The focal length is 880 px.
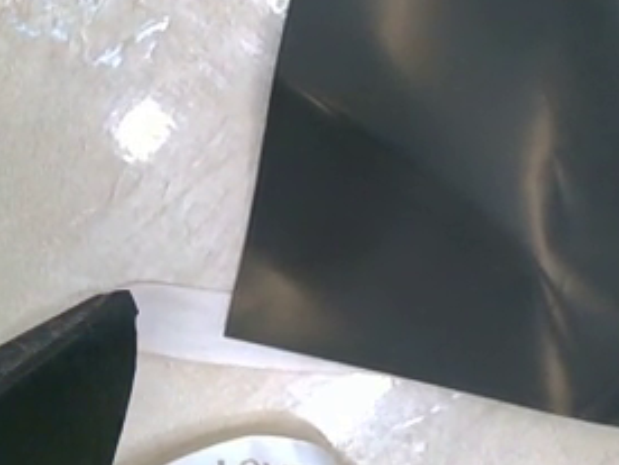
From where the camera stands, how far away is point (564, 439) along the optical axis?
0.325 m

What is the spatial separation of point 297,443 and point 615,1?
192mm

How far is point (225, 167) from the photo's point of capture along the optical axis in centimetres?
30.6

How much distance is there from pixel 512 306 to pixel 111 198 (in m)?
0.145

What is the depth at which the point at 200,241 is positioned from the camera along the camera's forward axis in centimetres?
31.0

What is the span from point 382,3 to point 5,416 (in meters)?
0.220

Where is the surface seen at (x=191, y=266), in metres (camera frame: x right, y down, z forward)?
(-0.040, 0.011, 0.311)

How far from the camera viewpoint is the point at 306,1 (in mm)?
294

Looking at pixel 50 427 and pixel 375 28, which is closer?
pixel 50 427

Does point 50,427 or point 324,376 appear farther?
point 324,376

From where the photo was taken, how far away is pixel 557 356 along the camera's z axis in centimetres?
31.4

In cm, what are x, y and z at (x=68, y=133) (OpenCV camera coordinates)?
(-8.0, -3.4, 30.3)

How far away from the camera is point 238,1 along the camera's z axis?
296mm

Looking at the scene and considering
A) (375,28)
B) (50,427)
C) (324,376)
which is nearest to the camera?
(50,427)

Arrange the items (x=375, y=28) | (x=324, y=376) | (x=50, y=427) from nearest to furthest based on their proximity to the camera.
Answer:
(x=50, y=427), (x=375, y=28), (x=324, y=376)

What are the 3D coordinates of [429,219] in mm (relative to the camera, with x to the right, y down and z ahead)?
(43, -5, 307)

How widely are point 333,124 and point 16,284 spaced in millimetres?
120

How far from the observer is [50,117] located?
0.302 m

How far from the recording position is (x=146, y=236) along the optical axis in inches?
12.18

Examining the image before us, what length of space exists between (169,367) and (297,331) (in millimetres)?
46

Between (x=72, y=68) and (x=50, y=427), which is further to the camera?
(x=72, y=68)

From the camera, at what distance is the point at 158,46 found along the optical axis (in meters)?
0.299

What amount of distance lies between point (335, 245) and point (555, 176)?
0.269 feet
